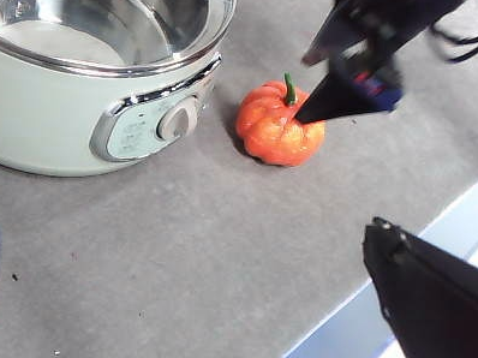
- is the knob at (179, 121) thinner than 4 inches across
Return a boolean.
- true
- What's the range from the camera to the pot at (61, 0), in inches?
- 20.3 inches
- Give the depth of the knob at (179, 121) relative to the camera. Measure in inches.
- 15.9 inches
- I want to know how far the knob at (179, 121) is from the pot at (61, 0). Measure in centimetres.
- 19.6 centimetres
